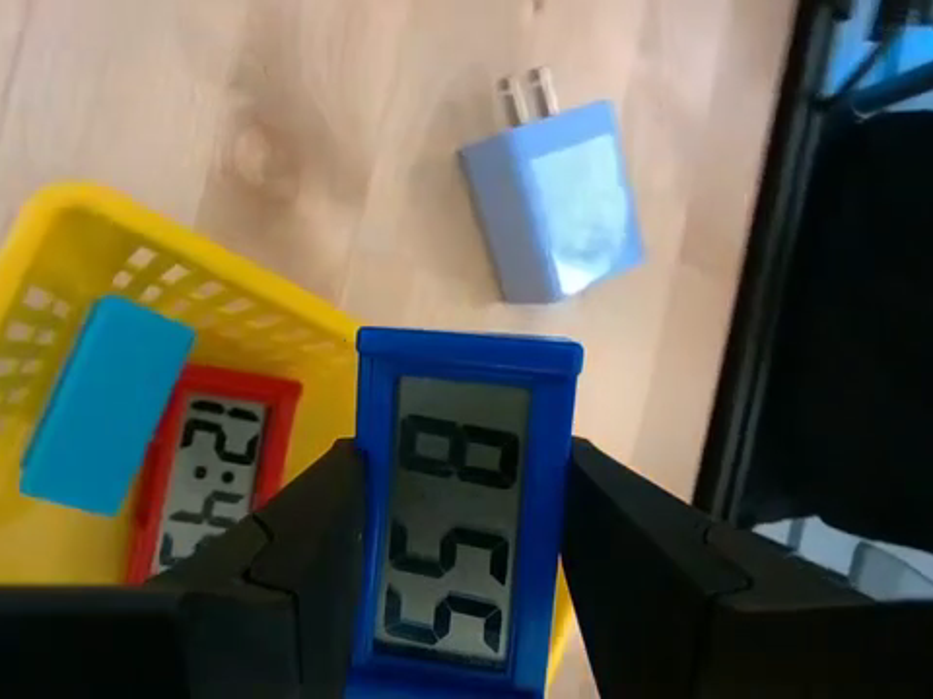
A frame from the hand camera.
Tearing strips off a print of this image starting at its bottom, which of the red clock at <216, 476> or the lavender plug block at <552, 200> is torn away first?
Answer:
the red clock
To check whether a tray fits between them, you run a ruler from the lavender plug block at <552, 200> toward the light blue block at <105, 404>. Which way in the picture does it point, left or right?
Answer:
left
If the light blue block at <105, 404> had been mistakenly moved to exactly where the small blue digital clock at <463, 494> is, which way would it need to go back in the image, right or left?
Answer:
left
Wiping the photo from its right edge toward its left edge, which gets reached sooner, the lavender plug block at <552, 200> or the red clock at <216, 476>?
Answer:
the lavender plug block
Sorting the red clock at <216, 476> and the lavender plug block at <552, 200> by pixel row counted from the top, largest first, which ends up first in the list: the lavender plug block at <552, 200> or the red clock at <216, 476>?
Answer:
the red clock
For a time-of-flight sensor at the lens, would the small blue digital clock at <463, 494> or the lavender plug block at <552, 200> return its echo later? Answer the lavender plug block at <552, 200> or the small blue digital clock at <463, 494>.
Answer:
the lavender plug block
